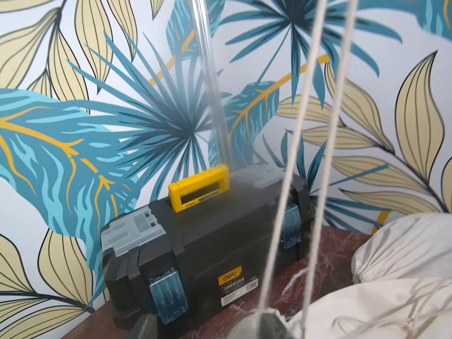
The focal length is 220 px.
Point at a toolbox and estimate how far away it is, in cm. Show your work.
Location: (184, 254)
Edges: (106, 285), (274, 219)
Span in the image = sqrt((274 - 106)**2 + (285 - 219)**2) = 180 px
Real span ~ 29.6 cm
Distance = focal length * real span / span in the image = 220 * 29.6 / 180 = 36.2 cm
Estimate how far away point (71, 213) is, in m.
0.463
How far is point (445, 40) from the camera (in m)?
0.376
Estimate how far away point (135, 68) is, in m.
0.537
